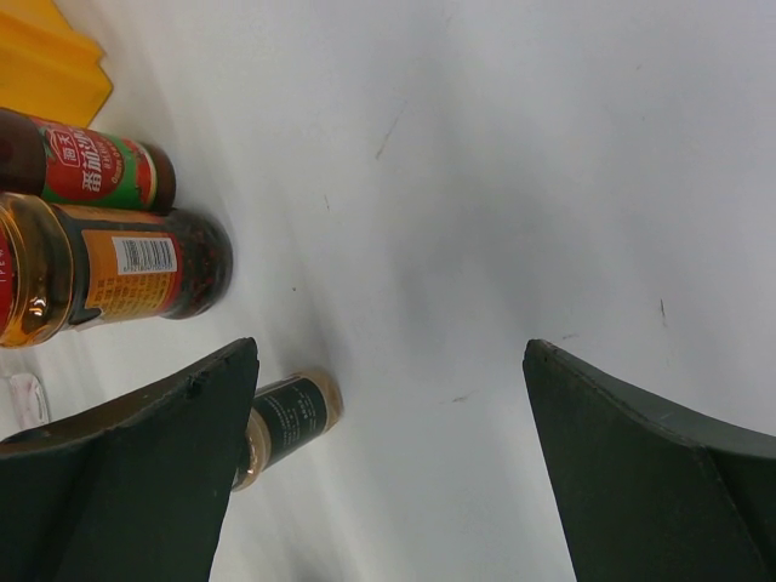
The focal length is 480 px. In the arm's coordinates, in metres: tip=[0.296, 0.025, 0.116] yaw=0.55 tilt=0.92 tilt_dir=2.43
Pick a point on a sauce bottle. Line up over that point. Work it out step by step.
Sauce bottle: at (57, 163)
Spot straight below the gripper: (464, 322)
Offset right in the picture ≈ -0.180 m
Offset up in the picture ≈ 0.080 m
Picture right, in the arm's axes = (cos(yaw), sin(yaw)) = (cos(0.55), sin(0.55)) = (0.853, 0.523)
Picture up, in the arm's axes = (-sin(yaw), cos(yaw)) = (-0.523, 0.853)
Move = offset right × picture right + offset up × picture up = -0.180 × (0.853, 0.523) + 0.080 × (-0.523, 0.853) = (-0.195, -0.026) m
Target = tip + move = (0.296, 0.025) + (-0.195, -0.026) = (0.101, -0.001) m
Distance to move = √((-0.195)² + (-0.026)²) = 0.197 m
Already lined up (within 0.02 m)? 0.197 ≥ 0.02, so no
